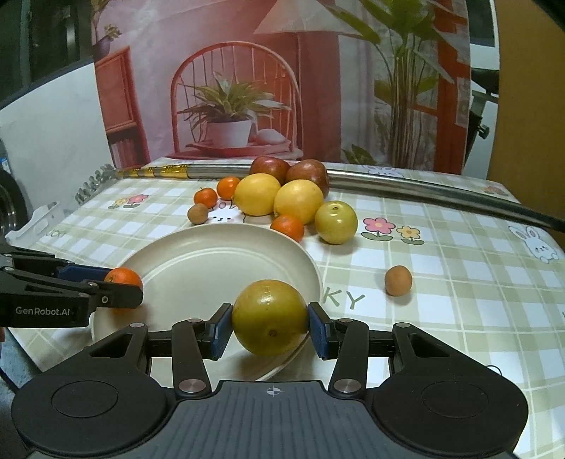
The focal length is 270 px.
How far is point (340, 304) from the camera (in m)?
0.218
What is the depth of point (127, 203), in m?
0.437
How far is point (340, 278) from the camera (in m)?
0.244
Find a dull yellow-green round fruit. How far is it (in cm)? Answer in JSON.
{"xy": [270, 317], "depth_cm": 12.3}
